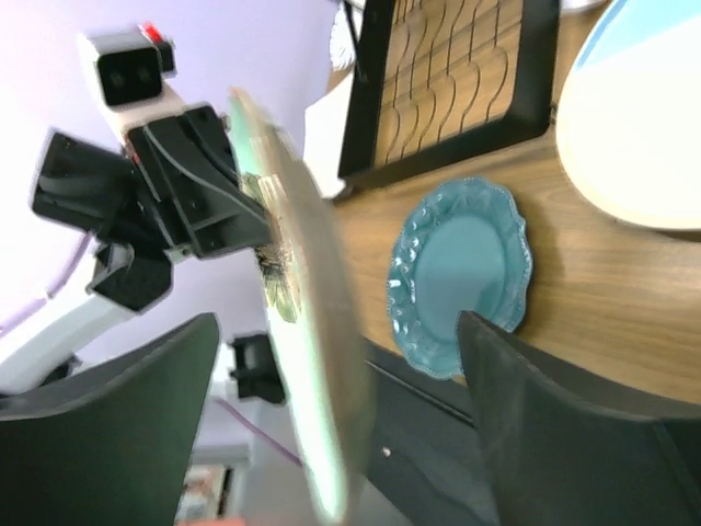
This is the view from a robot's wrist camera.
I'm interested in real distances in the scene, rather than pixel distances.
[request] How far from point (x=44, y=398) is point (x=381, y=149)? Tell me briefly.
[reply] Just about 56.3 centimeters.
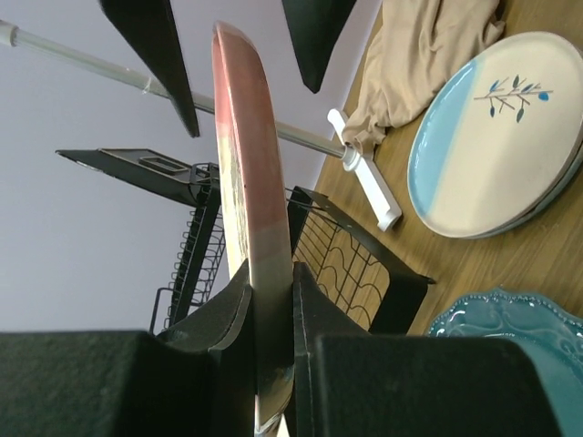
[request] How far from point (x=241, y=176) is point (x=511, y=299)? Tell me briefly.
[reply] Just about 27.5 centimeters.
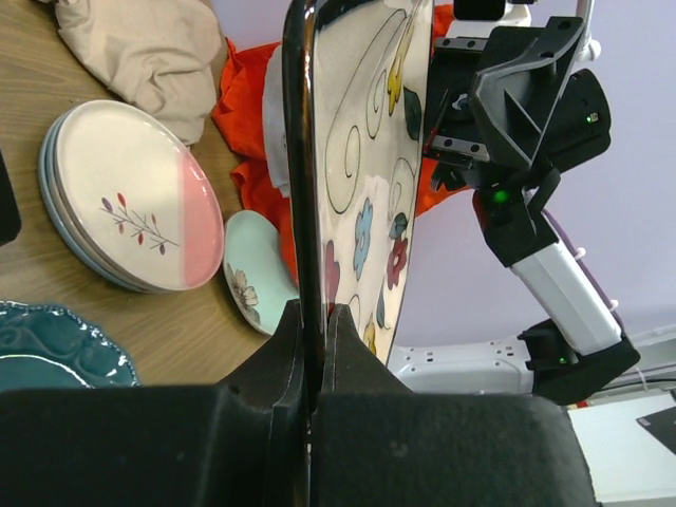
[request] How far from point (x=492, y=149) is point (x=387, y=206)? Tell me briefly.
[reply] Just about 9.0 centimeters.
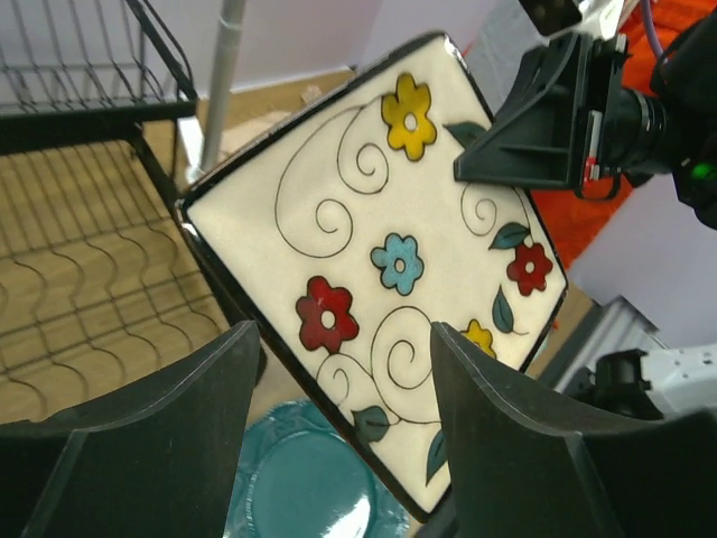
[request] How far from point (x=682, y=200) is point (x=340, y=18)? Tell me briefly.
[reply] Just about 72.9 centimeters.
